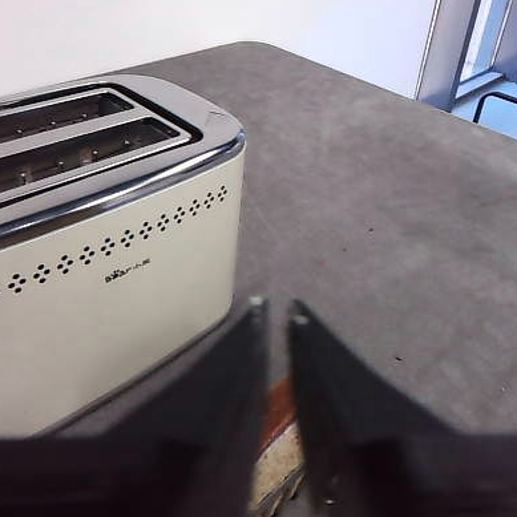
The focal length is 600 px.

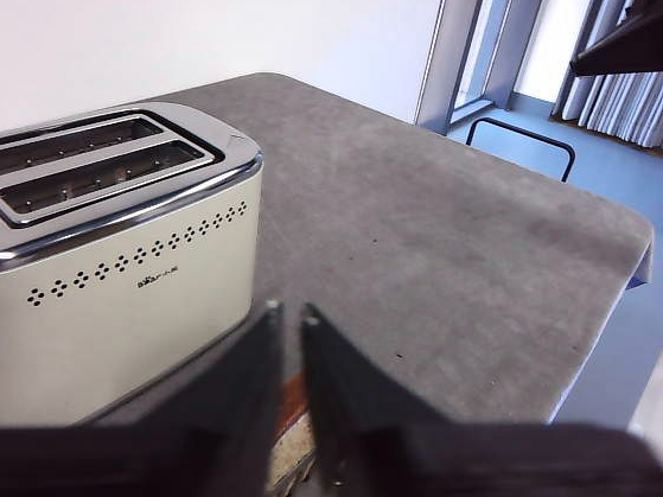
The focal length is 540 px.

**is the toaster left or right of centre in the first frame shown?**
left

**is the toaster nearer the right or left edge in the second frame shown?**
left

